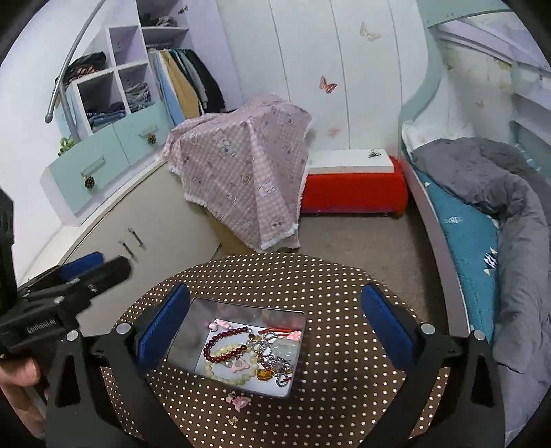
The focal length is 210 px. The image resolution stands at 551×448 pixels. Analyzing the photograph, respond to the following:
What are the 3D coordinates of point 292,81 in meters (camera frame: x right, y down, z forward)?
(0.119, -0.981, 1.212)

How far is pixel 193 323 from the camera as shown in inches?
9.28

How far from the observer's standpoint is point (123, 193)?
710 mm

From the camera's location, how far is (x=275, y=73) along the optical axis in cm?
119.7

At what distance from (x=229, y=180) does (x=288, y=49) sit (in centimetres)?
100.4

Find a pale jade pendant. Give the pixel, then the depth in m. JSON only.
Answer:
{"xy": [287, 347], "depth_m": 0.232}

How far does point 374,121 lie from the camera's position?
1243 millimetres

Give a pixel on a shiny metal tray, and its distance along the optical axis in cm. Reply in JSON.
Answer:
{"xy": [193, 331], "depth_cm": 23.4}

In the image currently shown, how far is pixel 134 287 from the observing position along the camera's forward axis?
74.9 cm

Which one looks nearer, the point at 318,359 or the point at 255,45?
the point at 318,359

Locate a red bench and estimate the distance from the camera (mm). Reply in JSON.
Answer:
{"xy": [352, 193], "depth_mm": 1280}

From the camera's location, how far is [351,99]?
1.194m

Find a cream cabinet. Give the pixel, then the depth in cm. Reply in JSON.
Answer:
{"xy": [113, 235], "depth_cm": 66.6}

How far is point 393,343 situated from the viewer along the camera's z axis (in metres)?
0.069

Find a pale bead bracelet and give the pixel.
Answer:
(224, 366)

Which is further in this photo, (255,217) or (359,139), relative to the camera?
(359,139)

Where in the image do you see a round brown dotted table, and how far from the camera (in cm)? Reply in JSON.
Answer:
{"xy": [331, 285], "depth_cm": 29.1}

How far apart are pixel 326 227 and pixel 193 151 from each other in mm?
961

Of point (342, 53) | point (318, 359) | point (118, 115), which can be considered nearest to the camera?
point (318, 359)

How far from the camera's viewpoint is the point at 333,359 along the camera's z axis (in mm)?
210

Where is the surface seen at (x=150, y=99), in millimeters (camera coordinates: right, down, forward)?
(-711, -717, 903)

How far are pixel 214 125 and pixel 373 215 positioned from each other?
1.177 meters

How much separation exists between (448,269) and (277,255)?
682 millimetres
